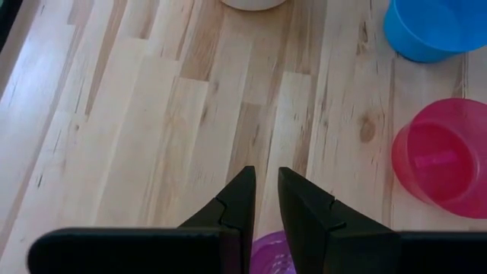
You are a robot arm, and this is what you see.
To center the purple bowl @ (271, 261) on the tool axis, the gripper moves 17 mm to the right and 153 mm down.
In image space, the end effector points at the blue bowl @ (435, 29) after moving up.
Looking down the gripper's axis, the fingertips are behind the blue bowl @ (435, 29) by 247 mm.
